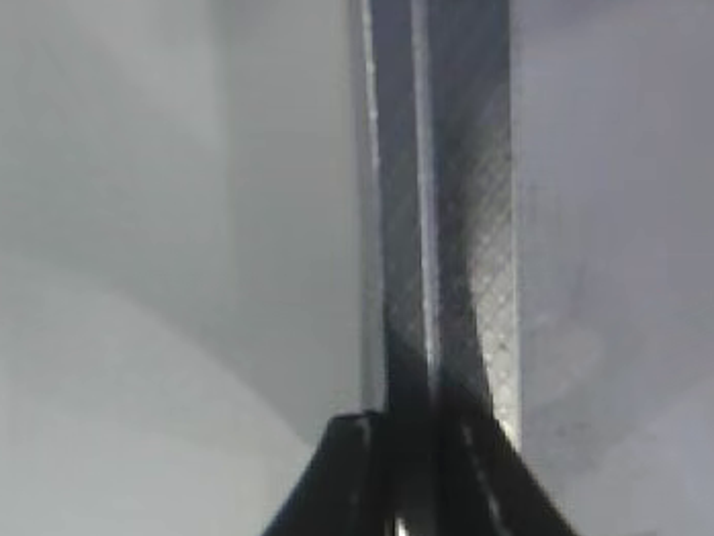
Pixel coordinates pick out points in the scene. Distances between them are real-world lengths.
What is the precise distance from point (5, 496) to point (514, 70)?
0.262ft

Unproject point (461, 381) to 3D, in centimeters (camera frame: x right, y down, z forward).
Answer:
(1.3, 1.4, 12.4)

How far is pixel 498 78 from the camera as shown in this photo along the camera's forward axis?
0.112 meters

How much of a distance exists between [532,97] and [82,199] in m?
0.052

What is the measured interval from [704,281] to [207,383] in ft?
0.206

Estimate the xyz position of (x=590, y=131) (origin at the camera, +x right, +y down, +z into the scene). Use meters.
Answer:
(0.027, -0.016, 0.115)

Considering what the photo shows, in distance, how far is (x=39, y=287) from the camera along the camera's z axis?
4.63 inches

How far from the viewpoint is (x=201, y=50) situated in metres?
0.110

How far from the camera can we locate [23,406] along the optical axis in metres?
0.123

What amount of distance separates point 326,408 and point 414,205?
0.096ft

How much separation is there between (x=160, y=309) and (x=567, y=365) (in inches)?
1.98

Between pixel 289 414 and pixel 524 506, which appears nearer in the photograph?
pixel 524 506

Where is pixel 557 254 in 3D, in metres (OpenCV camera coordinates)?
(0.024, -0.002, 0.120)

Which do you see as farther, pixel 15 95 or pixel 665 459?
pixel 665 459

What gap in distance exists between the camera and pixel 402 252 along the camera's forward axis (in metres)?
0.118

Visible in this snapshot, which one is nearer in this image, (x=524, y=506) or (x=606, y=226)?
(x=524, y=506)

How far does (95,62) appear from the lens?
0.109m

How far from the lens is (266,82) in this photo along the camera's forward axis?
112mm

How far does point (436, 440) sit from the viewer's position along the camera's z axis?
4.86 inches

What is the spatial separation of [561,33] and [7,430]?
0.080 metres

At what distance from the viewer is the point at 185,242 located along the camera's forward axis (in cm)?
11.8
